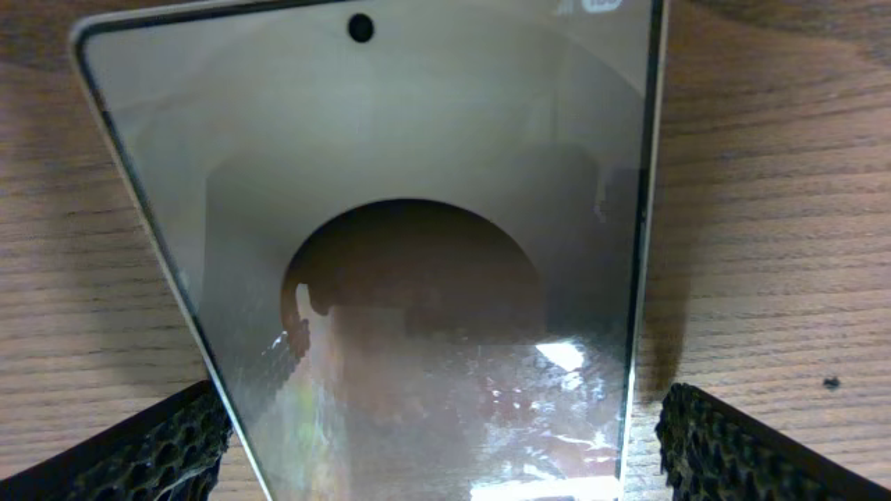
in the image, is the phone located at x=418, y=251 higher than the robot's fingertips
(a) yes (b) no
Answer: (a) yes
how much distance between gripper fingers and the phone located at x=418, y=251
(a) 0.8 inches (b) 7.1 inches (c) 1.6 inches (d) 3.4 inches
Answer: (c) 1.6 inches
